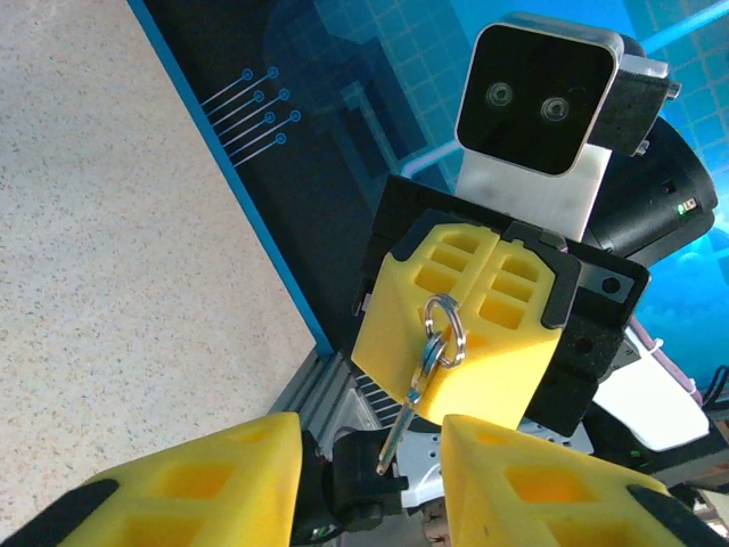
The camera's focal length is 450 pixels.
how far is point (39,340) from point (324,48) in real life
54.5 centimeters
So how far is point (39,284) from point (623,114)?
40.9 centimeters
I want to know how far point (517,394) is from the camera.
11.1 centimeters
